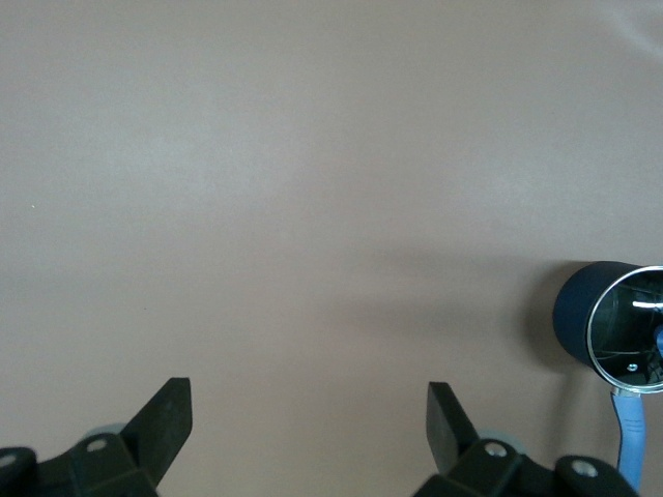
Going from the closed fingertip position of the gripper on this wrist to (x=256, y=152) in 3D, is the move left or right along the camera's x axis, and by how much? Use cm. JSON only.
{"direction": "left", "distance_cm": 9.8}

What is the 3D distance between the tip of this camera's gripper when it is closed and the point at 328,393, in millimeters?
460

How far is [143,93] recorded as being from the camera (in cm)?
54.0

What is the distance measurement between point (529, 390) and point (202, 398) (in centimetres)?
49.5

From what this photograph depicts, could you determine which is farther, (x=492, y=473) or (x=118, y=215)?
(x=118, y=215)

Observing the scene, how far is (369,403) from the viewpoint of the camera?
60.3 cm

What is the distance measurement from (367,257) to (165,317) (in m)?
0.304

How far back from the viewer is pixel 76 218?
21.90 inches

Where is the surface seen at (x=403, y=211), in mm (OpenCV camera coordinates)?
(98, -59, 572)

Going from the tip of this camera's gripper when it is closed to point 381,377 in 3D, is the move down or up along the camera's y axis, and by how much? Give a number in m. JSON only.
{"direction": "down", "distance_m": 0.124}

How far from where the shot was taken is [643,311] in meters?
0.572

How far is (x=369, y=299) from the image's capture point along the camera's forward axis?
1.918 feet

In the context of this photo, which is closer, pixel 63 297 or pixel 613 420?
pixel 63 297

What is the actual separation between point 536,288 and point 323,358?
0.331 m

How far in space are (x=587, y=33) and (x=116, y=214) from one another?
703 mm

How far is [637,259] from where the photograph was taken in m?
0.593

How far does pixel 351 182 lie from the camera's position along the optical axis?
0.565 metres

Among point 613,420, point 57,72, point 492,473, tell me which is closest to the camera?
point 492,473

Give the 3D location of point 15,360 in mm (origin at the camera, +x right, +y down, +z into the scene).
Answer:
(-463, 156, 576)

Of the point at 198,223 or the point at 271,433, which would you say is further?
the point at 271,433

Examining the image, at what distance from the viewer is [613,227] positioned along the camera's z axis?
0.586 m

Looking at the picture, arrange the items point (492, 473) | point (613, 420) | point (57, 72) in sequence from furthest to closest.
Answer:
point (613, 420) → point (57, 72) → point (492, 473)

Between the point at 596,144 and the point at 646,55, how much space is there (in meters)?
0.137

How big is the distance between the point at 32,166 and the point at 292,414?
50.7 centimetres

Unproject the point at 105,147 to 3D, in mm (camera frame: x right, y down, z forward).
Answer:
(-315, -145, 547)

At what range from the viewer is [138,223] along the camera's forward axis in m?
0.560

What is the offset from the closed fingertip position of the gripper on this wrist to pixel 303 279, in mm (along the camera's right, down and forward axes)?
(-35, -25, 413)
